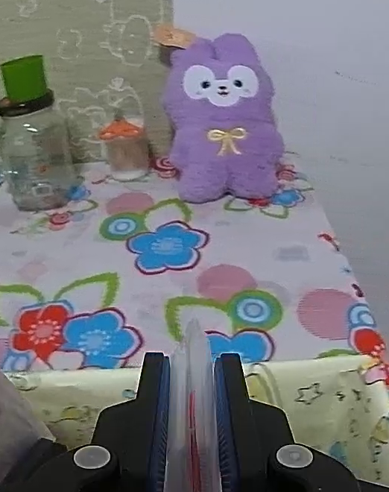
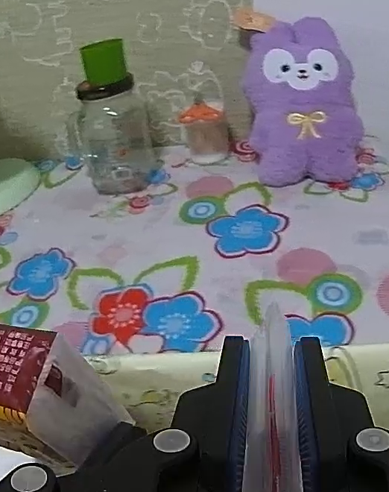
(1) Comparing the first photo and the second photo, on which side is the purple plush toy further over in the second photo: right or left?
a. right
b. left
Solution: a
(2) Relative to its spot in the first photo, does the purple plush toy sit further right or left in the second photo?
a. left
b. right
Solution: b
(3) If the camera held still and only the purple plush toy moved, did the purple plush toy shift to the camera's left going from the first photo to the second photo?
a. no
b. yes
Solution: a
